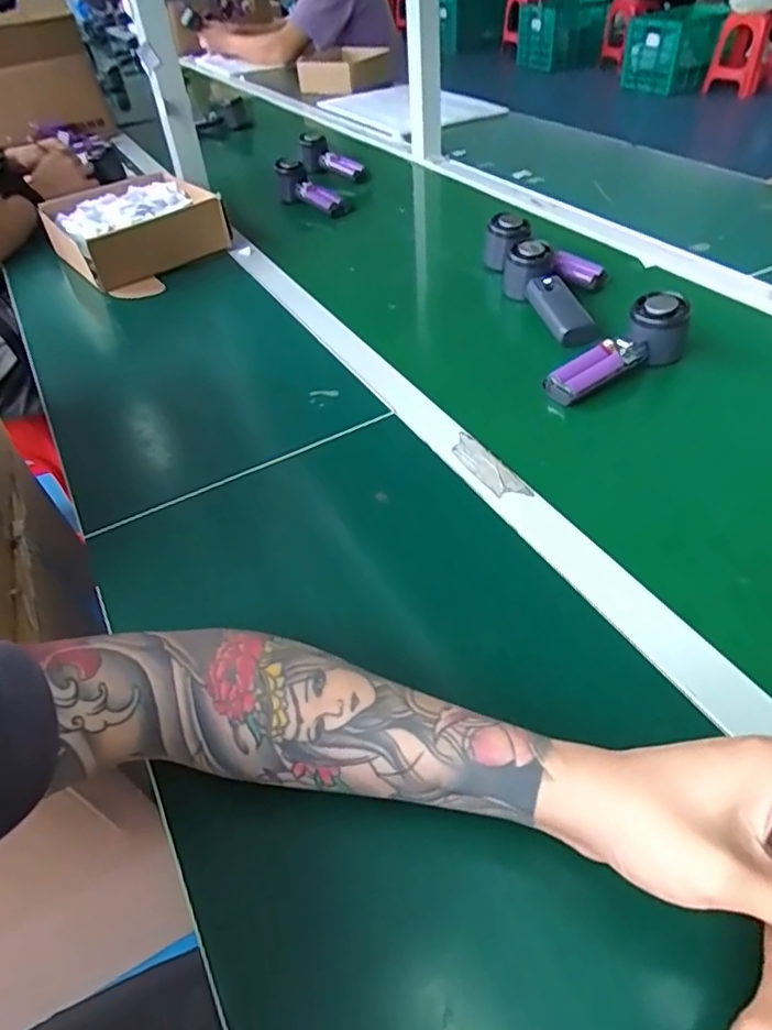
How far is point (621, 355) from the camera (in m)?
0.61
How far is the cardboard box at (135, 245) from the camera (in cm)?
95.4
